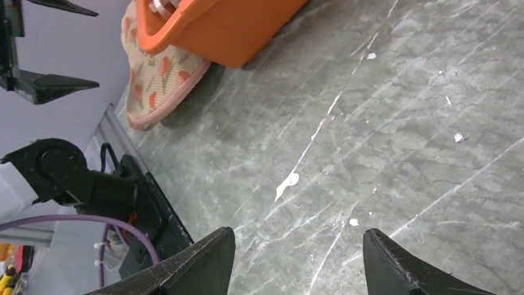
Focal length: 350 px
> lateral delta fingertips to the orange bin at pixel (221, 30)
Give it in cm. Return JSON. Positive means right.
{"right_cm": -9}
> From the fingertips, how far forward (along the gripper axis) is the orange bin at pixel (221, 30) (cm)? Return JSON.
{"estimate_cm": 27}
